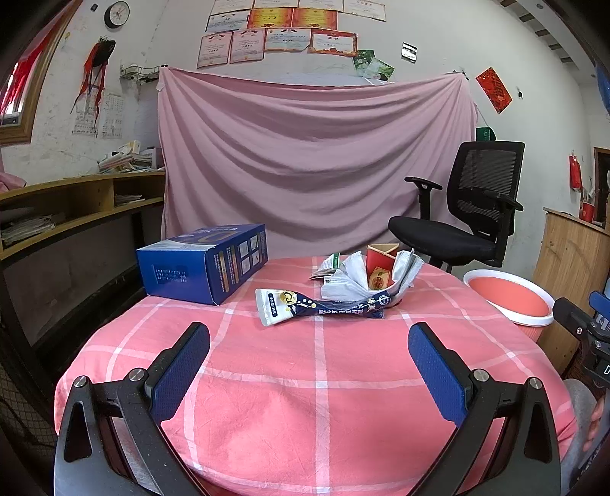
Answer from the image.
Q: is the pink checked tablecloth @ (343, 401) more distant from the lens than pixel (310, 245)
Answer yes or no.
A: no
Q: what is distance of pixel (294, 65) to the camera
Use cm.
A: It's roughly 97.7 cm from the lens.
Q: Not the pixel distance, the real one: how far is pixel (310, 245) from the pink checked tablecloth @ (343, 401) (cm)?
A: Around 108.6 cm.
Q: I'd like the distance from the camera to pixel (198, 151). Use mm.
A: Maybe 1016 mm.
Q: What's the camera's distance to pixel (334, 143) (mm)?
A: It's 1106 mm away.
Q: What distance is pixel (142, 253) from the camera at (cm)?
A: Depth: 28.2 cm.
